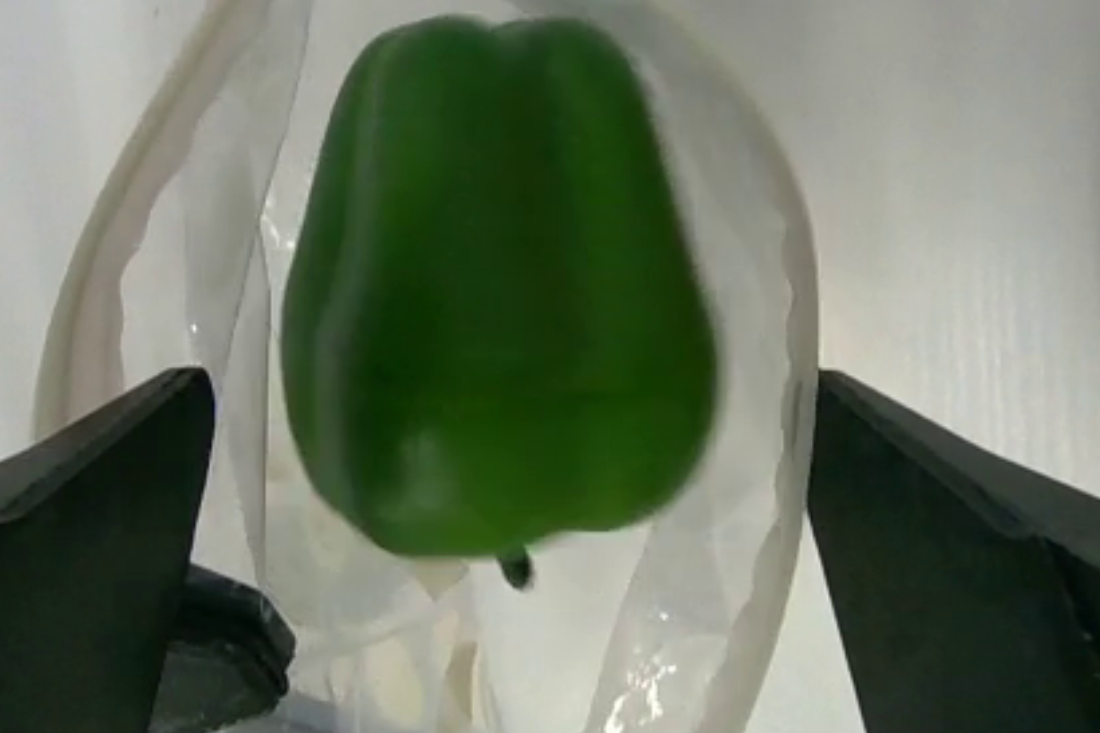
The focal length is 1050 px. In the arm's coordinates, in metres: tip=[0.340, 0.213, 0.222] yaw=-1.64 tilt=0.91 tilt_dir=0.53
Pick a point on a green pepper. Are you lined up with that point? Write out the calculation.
Green pepper: pixel (497, 334)
Where the gripper would land if it went straight down: (502, 394)
Offset right in the picture: about -0.003 m
Offset up in the picture: about 0.008 m
Picture right, in the arm's axes = (cos(yaw), sin(yaw)) = (cos(-1.64), sin(-1.64)) = (-0.069, -0.998)
Picture up, in the arm's axes = (-sin(yaw), cos(yaw)) = (0.998, -0.069)
Move = offset right * picture right + offset up * picture up = -0.003 * (-0.069, -0.998) + 0.008 * (0.998, -0.069) = (0.008, 0.002) m
Goal = tip + move = (0.340, 0.213) + (0.008, 0.002) = (0.348, 0.215) m
Distance to move = sqrt(0.008^2 + 0.002^2) = 0.008 m
Lined up (within 0.02 m)? 0.008 < 0.02, so yes
